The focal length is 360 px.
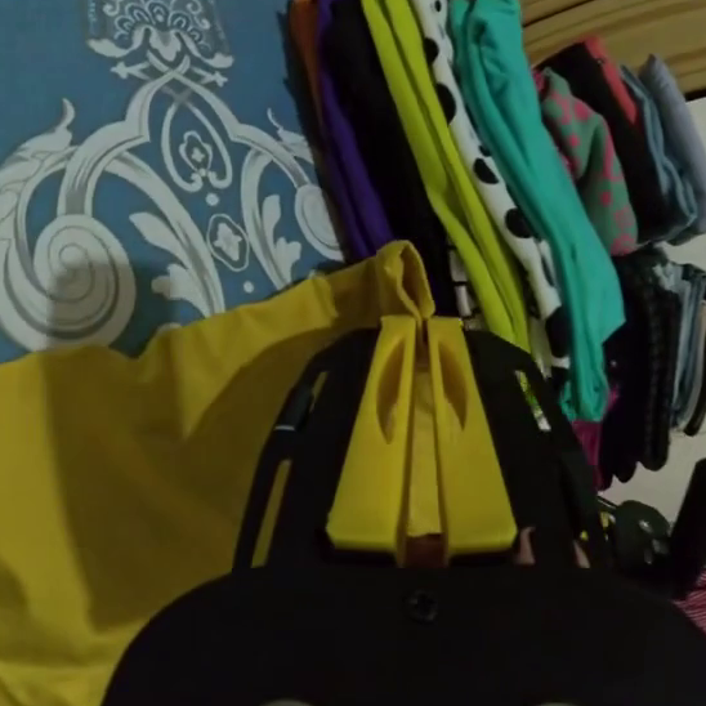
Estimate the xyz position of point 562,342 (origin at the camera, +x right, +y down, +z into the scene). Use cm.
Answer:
(18.0, -0.8, 27.9)

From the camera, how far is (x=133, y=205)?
207mm

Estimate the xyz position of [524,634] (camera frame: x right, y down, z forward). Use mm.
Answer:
(24, 44, 41)

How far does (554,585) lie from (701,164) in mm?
1107

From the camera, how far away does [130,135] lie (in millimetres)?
202

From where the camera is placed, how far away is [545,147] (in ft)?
0.918

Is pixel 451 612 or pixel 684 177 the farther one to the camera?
pixel 684 177

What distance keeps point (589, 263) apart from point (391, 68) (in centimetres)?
25.4

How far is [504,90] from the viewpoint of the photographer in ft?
0.857

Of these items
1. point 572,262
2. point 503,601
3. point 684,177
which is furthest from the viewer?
point 684,177

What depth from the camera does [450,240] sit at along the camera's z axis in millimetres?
293

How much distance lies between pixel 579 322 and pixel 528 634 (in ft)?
0.984

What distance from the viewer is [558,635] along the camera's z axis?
40mm

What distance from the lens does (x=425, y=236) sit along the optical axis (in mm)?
305

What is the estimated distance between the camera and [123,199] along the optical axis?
0.201 m

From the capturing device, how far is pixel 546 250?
271 millimetres

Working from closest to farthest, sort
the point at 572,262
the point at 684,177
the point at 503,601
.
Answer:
1. the point at 503,601
2. the point at 572,262
3. the point at 684,177

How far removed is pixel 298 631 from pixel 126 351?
0.199 m

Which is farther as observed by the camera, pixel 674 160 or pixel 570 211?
pixel 674 160

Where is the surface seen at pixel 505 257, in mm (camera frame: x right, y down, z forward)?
(128, -82, 282)

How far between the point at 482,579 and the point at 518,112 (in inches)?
14.12

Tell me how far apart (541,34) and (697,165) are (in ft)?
3.040

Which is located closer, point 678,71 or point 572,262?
point 572,262
